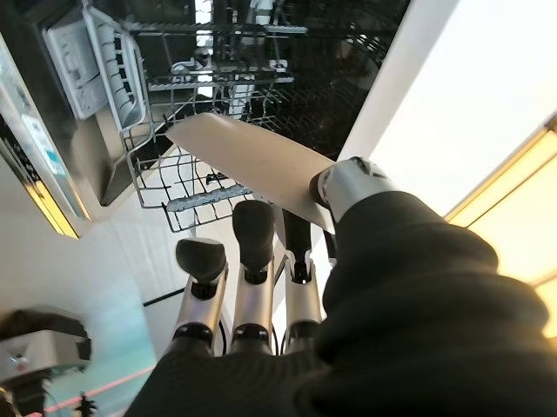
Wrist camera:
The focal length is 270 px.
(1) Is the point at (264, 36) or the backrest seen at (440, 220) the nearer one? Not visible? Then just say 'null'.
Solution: null
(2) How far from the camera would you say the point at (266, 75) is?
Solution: ~18.2 inches
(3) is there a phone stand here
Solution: Nope
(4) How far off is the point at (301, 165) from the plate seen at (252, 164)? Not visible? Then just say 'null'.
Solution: ~0.9 inches
